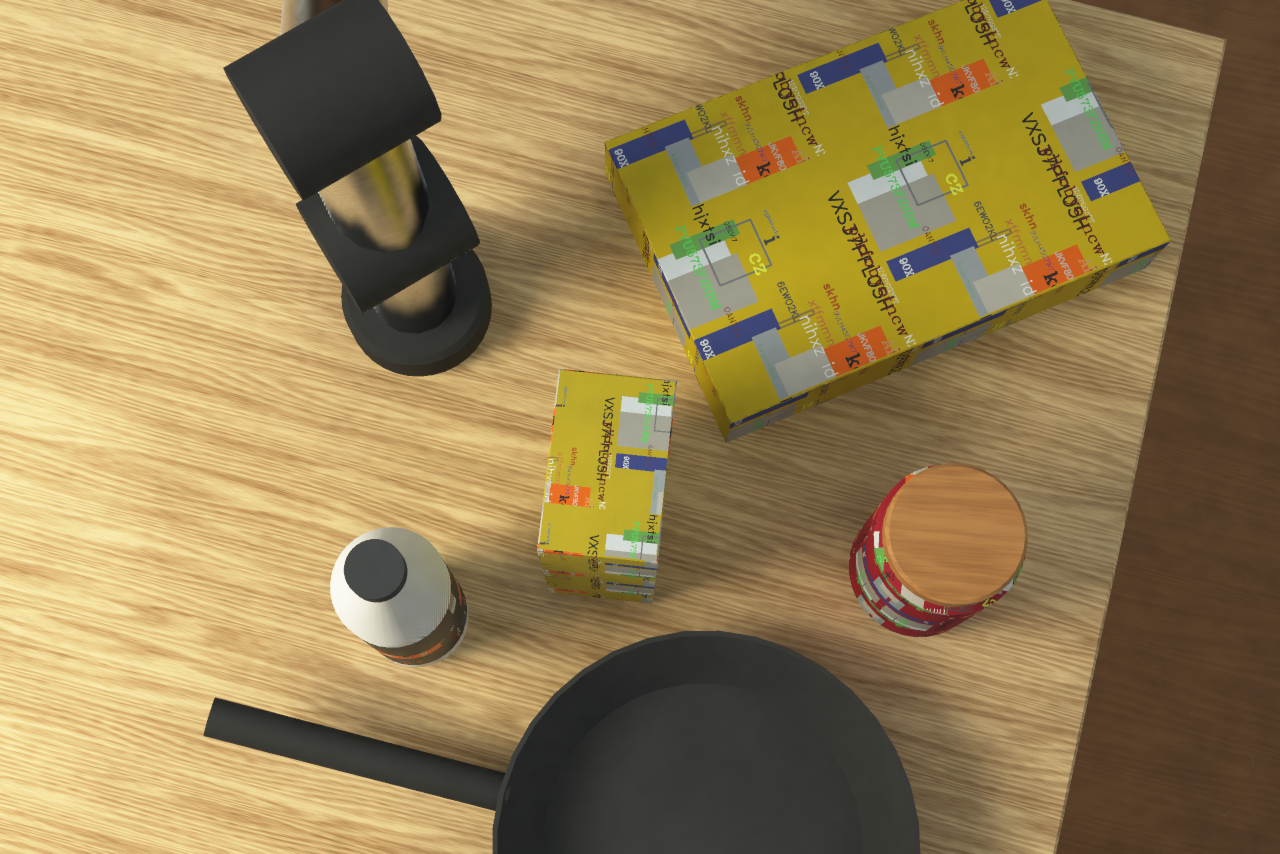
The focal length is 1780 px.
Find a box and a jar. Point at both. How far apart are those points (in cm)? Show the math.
Box: pixel (606, 485), depth ≈ 91.9 cm
Jar: pixel (938, 550), depth ≈ 94.3 cm
Difference in the image plane ≈ 17.9 cm
Depth difference = 94.3 - 91.9 = 2.4 cm
Total distance = √(difference in the image plane² + depth difference²) = √(17.9² + 2.4²) = 18.1 cm
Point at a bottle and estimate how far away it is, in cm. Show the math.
Location: (400, 597)
Opposite edges: (361, 637), (441, 557)
Size in pixels = √((441 - 361)² + (637 - 557)²) = 113 px
True size ≈ 5.8 cm
Depth = focal length × true size / size in pixels = 1780 × 5.8 / 113 = 91.4 cm
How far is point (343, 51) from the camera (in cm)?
78.2
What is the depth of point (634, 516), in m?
0.92
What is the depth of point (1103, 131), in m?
1.08
